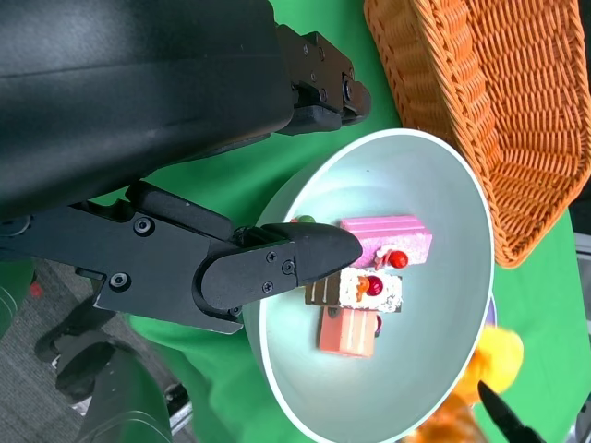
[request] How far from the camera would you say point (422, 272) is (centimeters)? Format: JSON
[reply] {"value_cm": 30}
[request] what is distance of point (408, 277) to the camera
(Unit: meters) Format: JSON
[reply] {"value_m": 0.31}
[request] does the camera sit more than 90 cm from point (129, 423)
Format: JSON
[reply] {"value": false}
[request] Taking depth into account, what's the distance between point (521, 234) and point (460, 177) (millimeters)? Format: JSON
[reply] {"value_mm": 136}
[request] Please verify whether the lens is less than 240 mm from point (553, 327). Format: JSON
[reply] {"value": false}
